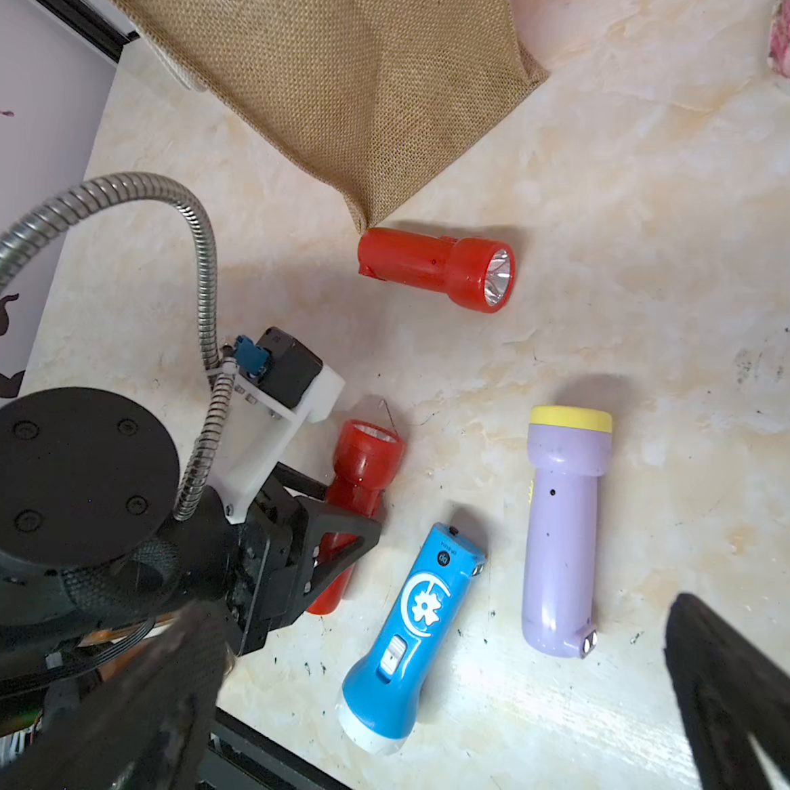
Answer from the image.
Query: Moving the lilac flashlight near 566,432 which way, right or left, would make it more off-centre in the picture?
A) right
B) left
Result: A
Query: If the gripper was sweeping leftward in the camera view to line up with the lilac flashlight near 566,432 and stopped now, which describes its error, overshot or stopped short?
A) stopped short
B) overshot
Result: B
